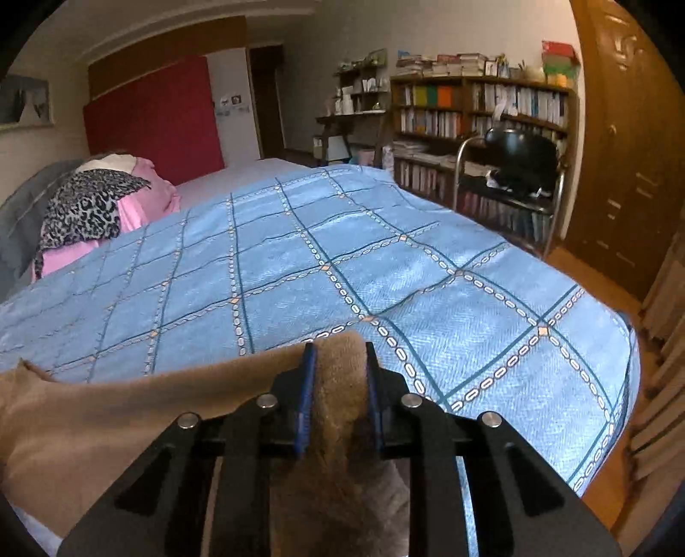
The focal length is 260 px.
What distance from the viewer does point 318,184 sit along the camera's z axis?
0.641 metres

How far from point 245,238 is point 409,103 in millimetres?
2332

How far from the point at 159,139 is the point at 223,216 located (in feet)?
10.545

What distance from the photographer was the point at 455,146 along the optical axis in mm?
1800

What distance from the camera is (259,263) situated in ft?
1.300

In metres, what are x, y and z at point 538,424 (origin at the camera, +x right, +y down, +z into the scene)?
(0.147, 0.105, 0.129)

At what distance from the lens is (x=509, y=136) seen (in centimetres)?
104.2

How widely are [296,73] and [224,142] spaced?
6.617 feet

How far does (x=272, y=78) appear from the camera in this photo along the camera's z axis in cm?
435.4

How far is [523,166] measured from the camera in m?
1.023

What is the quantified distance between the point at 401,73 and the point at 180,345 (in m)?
2.569

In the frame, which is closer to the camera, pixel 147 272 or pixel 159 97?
pixel 147 272

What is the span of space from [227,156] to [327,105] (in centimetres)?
158.3

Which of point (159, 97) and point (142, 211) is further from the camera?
point (159, 97)

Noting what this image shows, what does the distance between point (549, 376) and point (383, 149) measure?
2654 mm

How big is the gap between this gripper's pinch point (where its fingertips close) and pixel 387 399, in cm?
5.4

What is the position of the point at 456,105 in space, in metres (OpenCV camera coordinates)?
(0.934, -1.396, 1.576)

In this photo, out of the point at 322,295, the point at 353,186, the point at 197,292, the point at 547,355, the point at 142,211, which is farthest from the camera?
the point at 142,211

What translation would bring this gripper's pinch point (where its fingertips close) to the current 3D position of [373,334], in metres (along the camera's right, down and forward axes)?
(0.031, 0.011, 0.106)

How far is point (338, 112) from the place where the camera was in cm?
268.1

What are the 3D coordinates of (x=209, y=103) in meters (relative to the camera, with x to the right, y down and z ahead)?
(-1.673, -2.315, 2.503)

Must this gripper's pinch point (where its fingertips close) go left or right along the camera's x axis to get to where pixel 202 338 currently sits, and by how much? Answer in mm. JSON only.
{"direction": "left", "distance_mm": 160}

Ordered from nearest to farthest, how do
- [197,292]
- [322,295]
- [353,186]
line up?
[322,295] → [197,292] → [353,186]

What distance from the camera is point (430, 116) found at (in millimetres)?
1854

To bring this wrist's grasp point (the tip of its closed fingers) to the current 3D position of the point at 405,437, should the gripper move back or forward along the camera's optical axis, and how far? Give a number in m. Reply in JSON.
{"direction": "back", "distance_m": 0.066}

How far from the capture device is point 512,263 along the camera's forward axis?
279 millimetres

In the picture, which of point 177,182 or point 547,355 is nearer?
point 547,355
